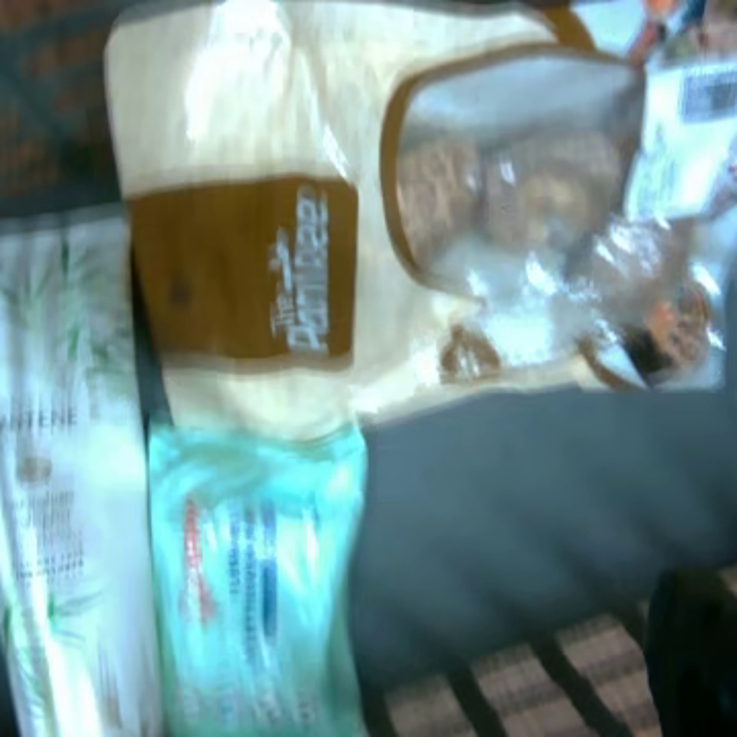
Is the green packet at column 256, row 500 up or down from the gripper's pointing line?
The gripper should go down.
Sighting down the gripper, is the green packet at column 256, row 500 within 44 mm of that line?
No
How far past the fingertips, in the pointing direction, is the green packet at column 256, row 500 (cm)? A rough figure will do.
Still 13 cm.
